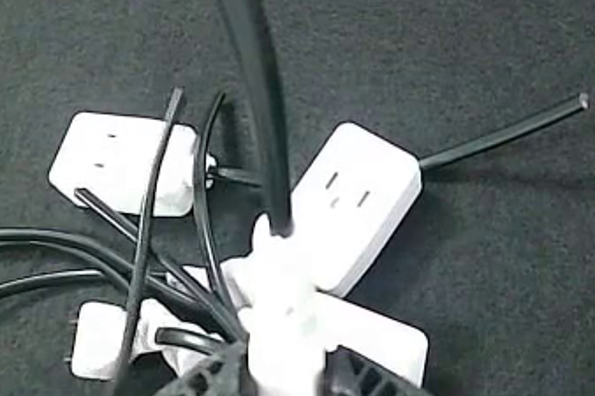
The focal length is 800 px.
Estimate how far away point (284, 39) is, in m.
0.300
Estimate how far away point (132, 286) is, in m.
0.252
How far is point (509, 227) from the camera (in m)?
0.246
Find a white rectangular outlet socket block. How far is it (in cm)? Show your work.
Position in the image: (359, 187)
Edge pixels: (302, 180), (388, 237)
Apparent size = √((388 - 302)² + (237 - 180)²) = 103 px
Physical size ≈ 3.2 cm
Distance = focal length · physical size / apparent size = 800 · 3.2 / 103 = 24.9 cm
